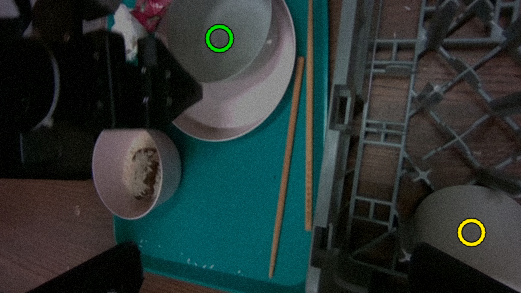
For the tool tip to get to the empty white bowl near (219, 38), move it 0.06m to the left, 0.06m up and 0.28m forward.
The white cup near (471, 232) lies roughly 0.15m from the fingertips.
